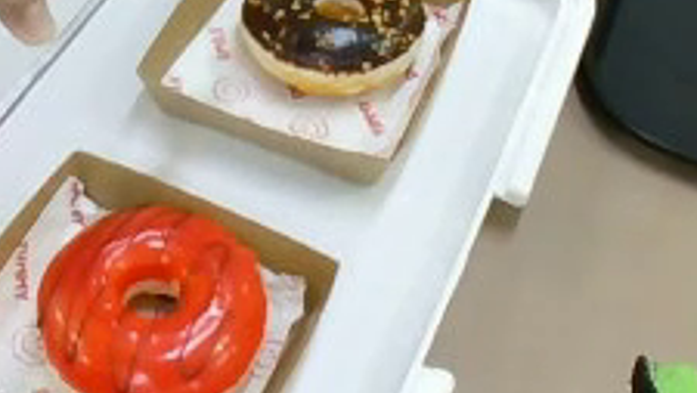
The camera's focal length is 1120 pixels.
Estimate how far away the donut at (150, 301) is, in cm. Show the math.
Physical span ≈ 9.1 cm
Opposite edges: (38, 312), (264, 312)
Span in pixels = 264 - 38 = 226 px
Distance = focal length · physical span / span in pixels = 1120 · 9.1 / 226 = 45.1 cm
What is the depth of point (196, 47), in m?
0.574
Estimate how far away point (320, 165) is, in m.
0.528
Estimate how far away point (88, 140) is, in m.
0.535
